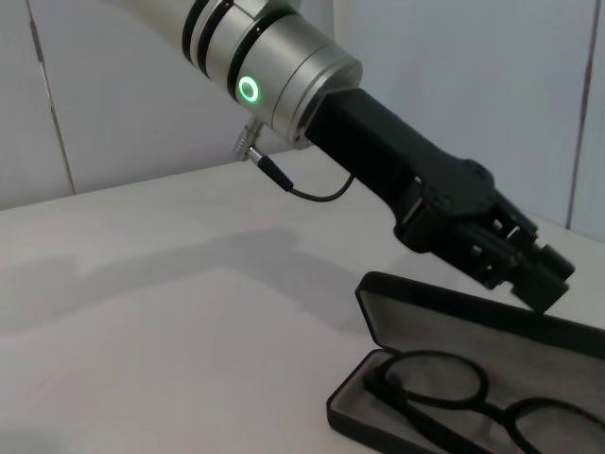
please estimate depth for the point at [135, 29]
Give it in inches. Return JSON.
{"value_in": 27.7}

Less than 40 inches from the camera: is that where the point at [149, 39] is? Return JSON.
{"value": true}

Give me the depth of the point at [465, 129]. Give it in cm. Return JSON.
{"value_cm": 73.8}

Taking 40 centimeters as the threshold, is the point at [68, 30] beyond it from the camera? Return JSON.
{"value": true}

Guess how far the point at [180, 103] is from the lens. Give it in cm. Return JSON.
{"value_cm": 76.5}

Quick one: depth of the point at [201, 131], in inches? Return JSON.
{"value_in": 31.5}

